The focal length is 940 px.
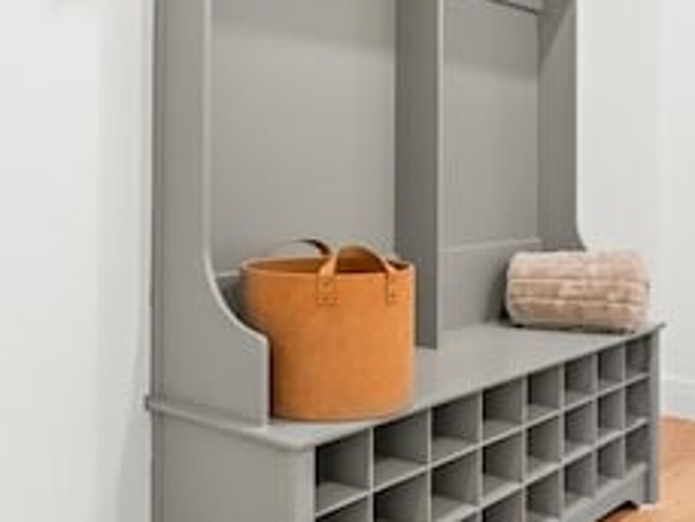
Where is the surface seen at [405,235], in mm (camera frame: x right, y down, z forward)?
(132, -65, 2224)

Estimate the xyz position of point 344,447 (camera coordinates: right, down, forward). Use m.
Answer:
(-0.01, 0.32, 1.68)

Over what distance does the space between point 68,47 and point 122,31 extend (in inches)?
4.5

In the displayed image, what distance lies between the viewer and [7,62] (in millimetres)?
1440

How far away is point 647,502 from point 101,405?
1577 mm

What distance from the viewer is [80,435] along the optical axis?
159 cm

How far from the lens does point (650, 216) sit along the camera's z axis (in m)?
3.42

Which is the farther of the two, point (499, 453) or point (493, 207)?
point (493, 207)

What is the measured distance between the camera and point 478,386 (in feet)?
6.13

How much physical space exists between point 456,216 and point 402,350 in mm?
850

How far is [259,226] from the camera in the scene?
75.8 inches

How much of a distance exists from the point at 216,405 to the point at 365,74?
2.96 ft

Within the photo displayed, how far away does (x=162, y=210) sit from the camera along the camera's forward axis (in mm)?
1653

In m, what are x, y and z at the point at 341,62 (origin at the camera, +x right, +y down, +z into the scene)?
(-0.02, -0.45, 2.08)

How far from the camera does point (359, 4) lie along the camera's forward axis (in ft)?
6.94

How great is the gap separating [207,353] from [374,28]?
0.94 metres

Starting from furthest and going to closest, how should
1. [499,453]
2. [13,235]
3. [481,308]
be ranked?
[481,308] > [499,453] > [13,235]

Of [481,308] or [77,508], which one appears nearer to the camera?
[77,508]

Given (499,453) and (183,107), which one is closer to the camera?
(183,107)

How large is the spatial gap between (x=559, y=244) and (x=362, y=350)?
1.23 metres

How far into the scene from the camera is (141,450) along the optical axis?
5.55 feet

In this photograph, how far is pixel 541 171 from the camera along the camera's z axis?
2717mm

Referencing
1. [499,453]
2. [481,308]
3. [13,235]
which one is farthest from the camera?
[481,308]
